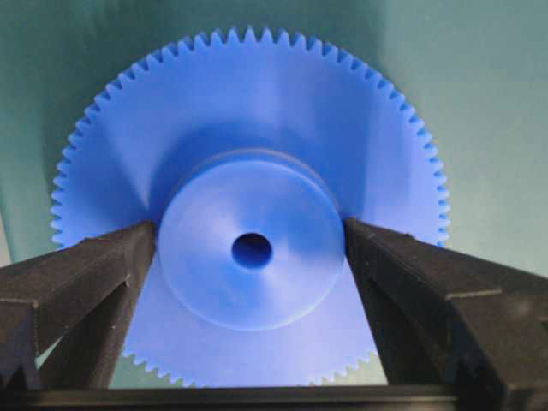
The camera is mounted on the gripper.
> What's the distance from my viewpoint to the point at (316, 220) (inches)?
approximately 6in
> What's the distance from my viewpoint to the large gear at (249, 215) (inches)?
approximately 6in
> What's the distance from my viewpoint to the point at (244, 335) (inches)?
approximately 7in
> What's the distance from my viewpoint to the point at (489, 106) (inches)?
approximately 7in
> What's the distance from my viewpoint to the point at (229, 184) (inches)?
approximately 6in
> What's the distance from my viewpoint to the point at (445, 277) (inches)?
approximately 4in
